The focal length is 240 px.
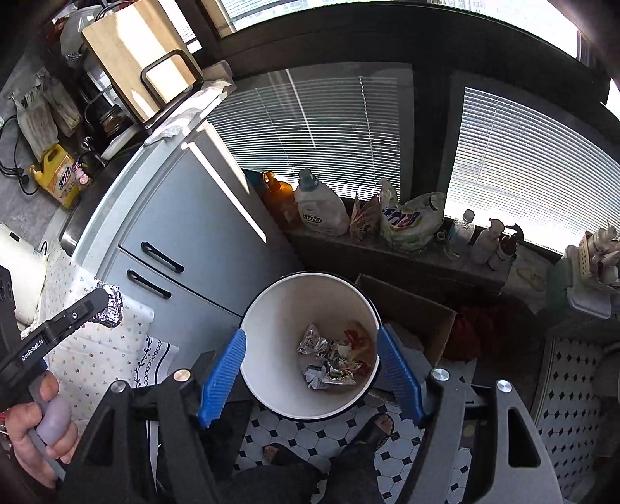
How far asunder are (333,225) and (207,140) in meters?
0.45

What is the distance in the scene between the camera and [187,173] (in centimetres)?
42.6

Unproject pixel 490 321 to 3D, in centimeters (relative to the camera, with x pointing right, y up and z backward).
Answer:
(65.4, -20.3, -66.5)

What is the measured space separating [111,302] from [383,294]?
65.7 cm

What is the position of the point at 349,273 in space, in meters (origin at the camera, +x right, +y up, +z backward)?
(0.160, -0.029, -0.966)

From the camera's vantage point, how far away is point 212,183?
1.642 feet

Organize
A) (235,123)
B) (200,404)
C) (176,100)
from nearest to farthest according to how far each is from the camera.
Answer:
(200,404) < (176,100) < (235,123)

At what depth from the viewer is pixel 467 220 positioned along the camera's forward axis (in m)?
0.51

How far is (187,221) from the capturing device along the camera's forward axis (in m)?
0.47

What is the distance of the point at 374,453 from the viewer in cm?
68.9

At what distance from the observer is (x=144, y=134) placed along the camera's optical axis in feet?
1.18

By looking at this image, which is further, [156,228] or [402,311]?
[402,311]

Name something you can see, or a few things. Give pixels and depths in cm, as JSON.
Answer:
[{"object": "cardboard box", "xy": [411, 310], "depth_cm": 64.7}, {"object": "grey cabinet", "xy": [186, 240], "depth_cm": 47.5}, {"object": "bin", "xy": [279, 330], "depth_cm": 47.9}]

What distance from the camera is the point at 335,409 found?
301mm

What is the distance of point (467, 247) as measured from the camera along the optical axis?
61.8 cm

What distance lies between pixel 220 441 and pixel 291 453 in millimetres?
314

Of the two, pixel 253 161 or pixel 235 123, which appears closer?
pixel 235 123

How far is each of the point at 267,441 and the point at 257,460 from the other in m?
0.13
